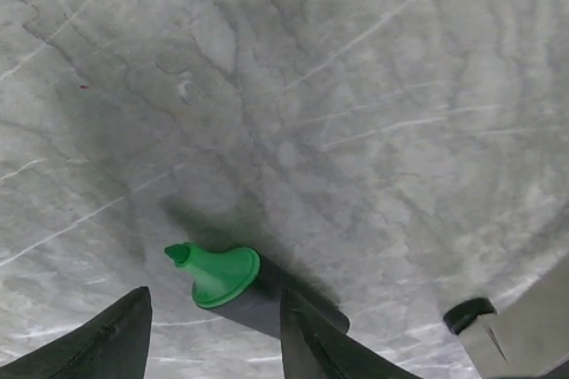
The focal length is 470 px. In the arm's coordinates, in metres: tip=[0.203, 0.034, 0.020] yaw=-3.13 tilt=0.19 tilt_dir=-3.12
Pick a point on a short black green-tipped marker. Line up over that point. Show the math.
Short black green-tipped marker: at (237, 285)
Going straight down, the gripper lands at: (212, 298)
Offset right in the image ≈ 0.008 m
Offset up in the image ≈ 0.008 m
Image right, in the arm's axes = (cos(yaw), sin(yaw)) = (cos(-3.13), sin(-3.13)) = (-1.000, -0.012)
Image up, in the arm's axes = (-sin(yaw), cos(yaw)) = (0.012, -1.000)
Move = offset right * image right + offset up * image up = 0.008 * (-1.000, -0.012) + 0.008 * (0.012, -1.000) = (-0.008, -0.008) m
Goal = tip + move = (0.203, 0.034) + (-0.008, -0.008) = (0.195, 0.026) m
Length of the move = sqrt((-0.008)^2 + (-0.008)^2) = 0.011 m
Already lined up (within 0.02 m)? 0.011 < 0.02, so yes
